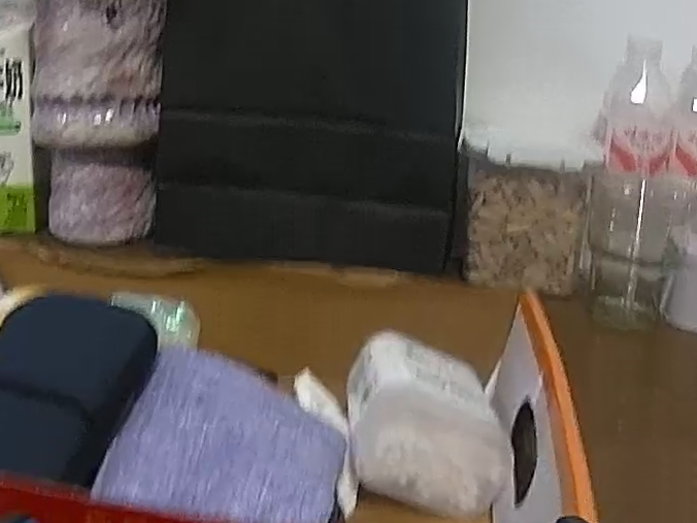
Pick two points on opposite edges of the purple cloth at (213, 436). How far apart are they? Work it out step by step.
Physical size ≈ 9.0 cm
Endpoints: (126, 421), (343, 460)
Apparent size = √((343 − 126)² + (460 − 421)²) = 220 px
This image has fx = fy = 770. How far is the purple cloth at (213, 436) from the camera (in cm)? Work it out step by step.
Distance from the camera = focal length × physical size / apparent size = 770 × 9.0 / 220 = 31.5 cm
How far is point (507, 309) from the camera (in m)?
0.403
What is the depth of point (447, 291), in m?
0.404
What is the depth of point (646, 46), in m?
0.576
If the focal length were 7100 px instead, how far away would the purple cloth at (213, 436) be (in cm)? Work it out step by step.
Distance from the camera = focal length × physical size / apparent size = 7100 × 9.0 / 220 = 290.5 cm
